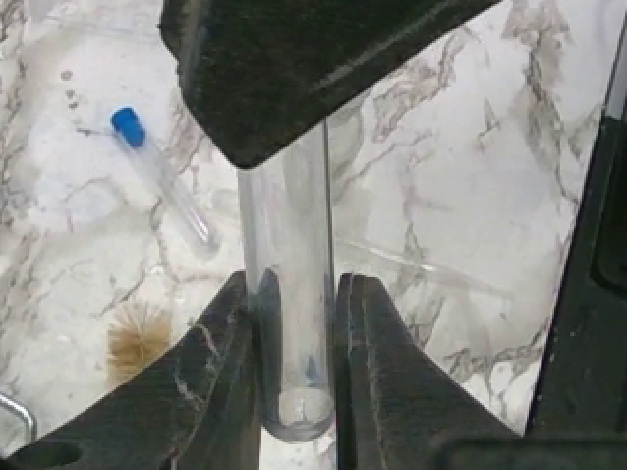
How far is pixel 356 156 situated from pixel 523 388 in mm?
143

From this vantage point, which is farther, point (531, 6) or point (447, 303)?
point (531, 6)

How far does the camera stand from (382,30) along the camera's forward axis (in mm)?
95

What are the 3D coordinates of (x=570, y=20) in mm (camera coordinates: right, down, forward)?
(160, -133, 515)

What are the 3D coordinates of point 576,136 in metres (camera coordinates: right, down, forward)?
(0.149, -0.056, 0.473)

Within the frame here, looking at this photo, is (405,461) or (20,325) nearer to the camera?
(405,461)

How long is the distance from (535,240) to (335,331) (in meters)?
0.334

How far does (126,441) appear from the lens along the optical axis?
0.079 metres

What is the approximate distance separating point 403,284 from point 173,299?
11.0 cm

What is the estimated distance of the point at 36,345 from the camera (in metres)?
0.370

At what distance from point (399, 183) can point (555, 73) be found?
0.131 metres

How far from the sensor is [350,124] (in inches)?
17.75

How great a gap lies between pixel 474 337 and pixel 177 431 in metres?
0.338

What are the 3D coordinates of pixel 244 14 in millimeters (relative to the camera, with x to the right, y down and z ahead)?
(-7, -24, 92)

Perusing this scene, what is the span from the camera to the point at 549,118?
18.75 inches

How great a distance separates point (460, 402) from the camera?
0.296 ft

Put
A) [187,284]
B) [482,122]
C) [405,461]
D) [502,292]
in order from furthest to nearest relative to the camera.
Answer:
[482,122], [502,292], [187,284], [405,461]

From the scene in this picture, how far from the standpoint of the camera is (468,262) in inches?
16.76

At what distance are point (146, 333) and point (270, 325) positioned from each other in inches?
10.47

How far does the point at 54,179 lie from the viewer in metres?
0.407

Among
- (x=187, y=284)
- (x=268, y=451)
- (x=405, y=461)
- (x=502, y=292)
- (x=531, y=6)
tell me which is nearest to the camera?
(x=405, y=461)

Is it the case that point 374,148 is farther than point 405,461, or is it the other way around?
point 374,148

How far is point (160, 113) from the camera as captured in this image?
434mm
